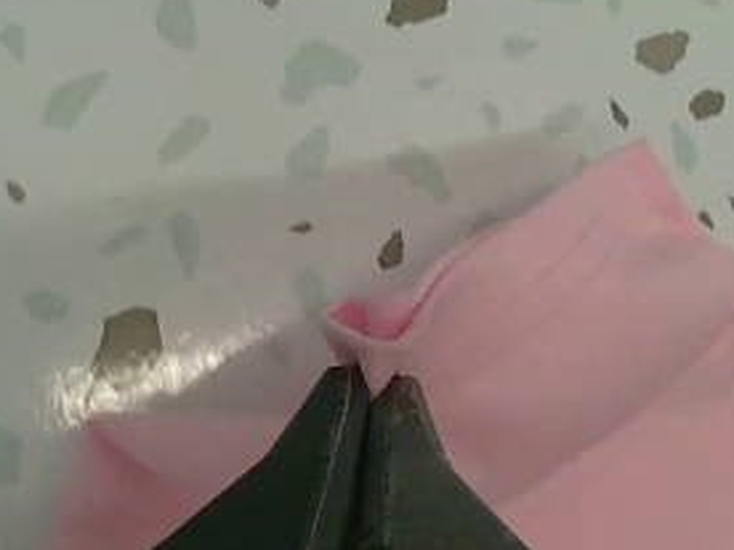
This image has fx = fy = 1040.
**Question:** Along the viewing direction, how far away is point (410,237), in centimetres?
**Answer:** Its depth is about 25.8 cm.

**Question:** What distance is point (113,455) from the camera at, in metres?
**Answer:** About 0.227 m from the camera.

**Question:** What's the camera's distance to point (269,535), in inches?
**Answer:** 3.6 in or so.

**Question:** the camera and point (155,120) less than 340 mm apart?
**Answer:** Yes

